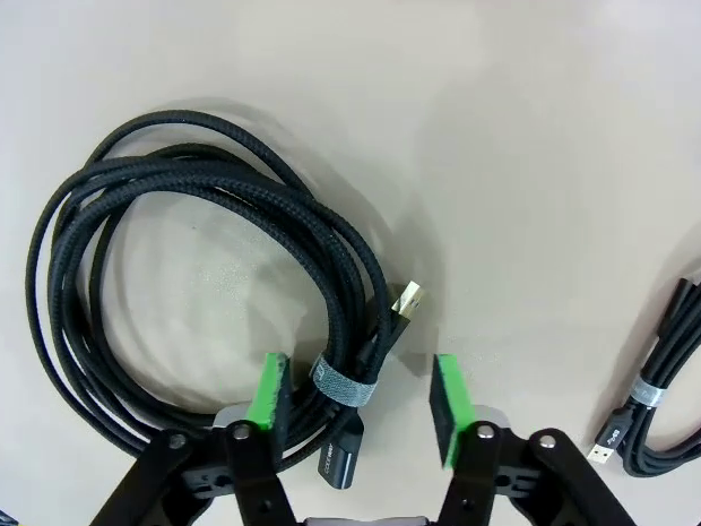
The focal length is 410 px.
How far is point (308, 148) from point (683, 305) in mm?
178

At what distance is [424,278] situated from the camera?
14.8 cm

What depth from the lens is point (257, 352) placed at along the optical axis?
0.156 meters

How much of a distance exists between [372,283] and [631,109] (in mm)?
127

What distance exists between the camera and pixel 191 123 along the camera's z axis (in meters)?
0.123

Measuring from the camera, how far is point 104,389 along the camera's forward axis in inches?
5.93

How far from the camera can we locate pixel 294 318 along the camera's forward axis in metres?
0.152

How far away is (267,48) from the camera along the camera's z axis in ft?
0.401

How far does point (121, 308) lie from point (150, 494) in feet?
0.317

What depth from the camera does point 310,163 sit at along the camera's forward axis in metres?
0.135

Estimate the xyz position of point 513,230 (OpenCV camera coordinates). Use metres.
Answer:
(0.061, -0.012, 0.143)

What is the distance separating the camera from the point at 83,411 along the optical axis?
13.6 centimetres

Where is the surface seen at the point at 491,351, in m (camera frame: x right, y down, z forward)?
(0.058, 0.036, 0.158)

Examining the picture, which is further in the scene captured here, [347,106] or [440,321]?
[440,321]

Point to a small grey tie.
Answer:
(343, 387)

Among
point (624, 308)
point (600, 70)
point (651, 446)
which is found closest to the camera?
point (600, 70)

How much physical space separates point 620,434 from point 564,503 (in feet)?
0.417
